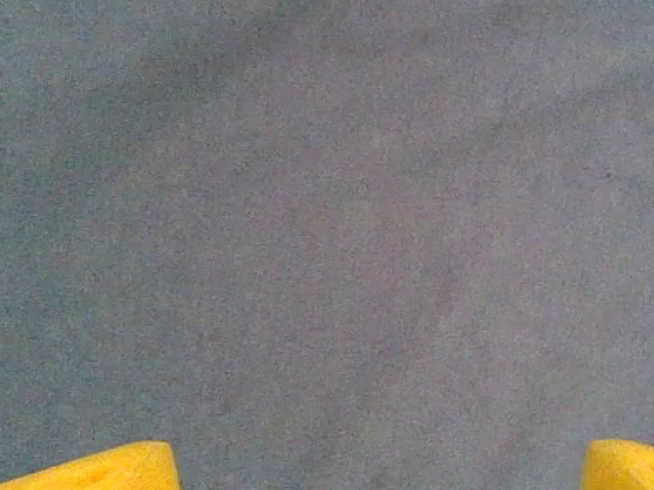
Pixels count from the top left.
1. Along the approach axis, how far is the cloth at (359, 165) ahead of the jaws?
10.3 cm.
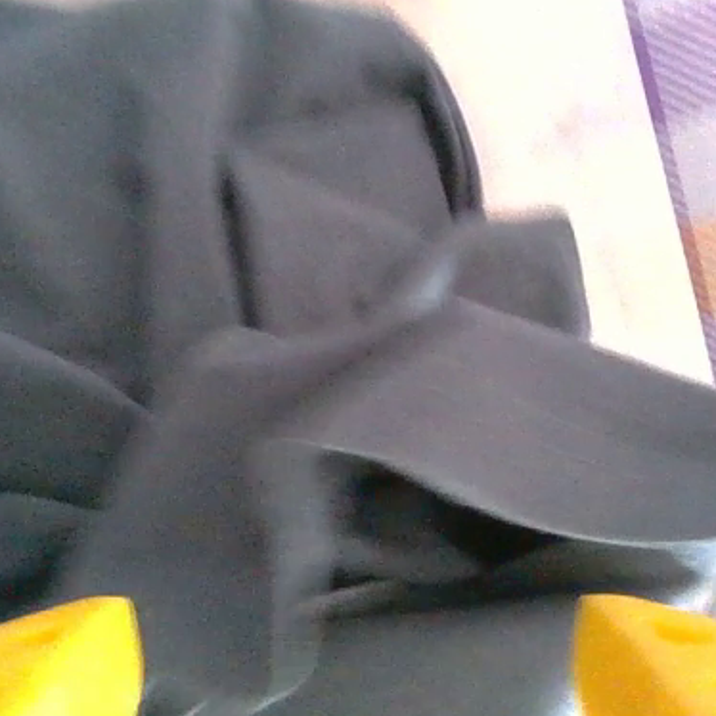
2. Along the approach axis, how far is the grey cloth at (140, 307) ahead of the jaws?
12.3 cm.
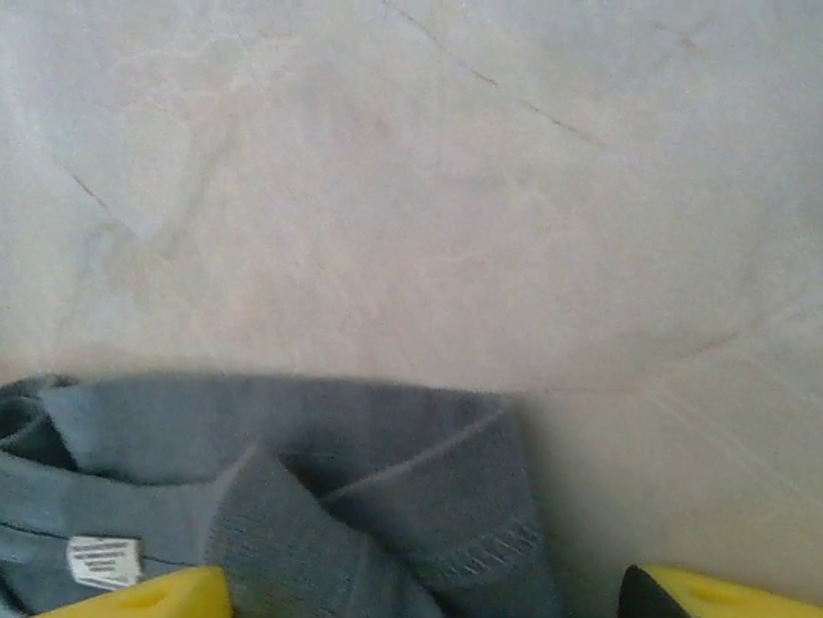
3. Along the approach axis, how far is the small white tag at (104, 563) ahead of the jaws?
6.1 cm.
